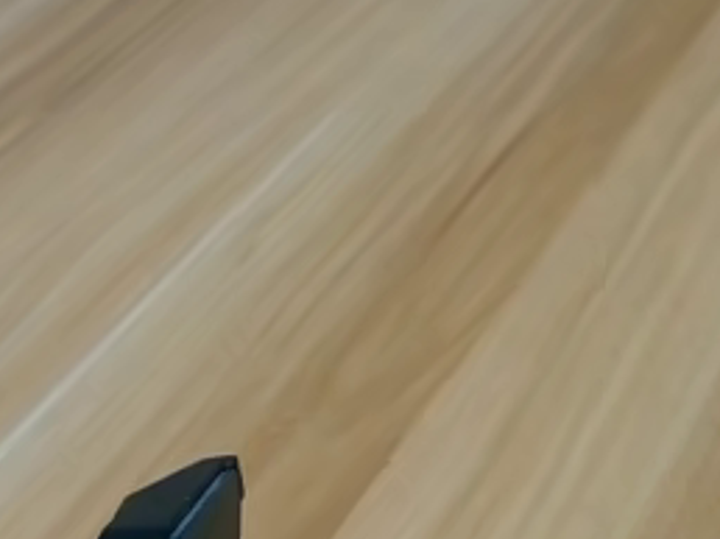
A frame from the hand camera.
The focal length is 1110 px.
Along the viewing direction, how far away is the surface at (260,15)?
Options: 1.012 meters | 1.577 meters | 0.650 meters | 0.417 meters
0.417 meters

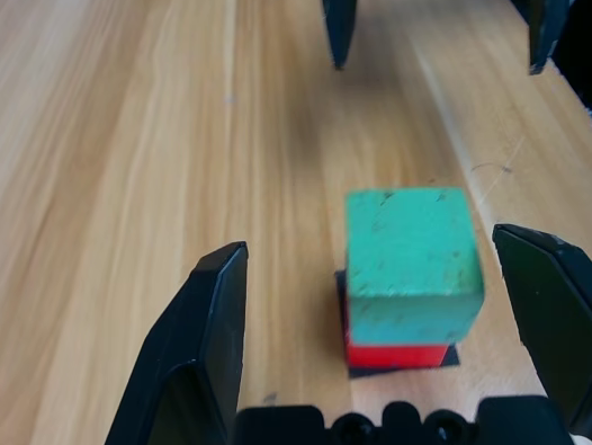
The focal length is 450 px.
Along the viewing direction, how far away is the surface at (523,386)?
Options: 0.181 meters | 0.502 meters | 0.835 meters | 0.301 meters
0.181 meters

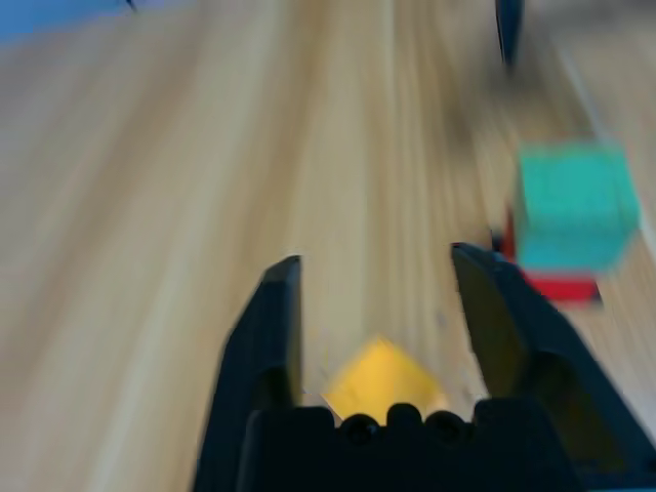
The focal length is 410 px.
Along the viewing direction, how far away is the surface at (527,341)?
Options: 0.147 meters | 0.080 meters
0.080 meters

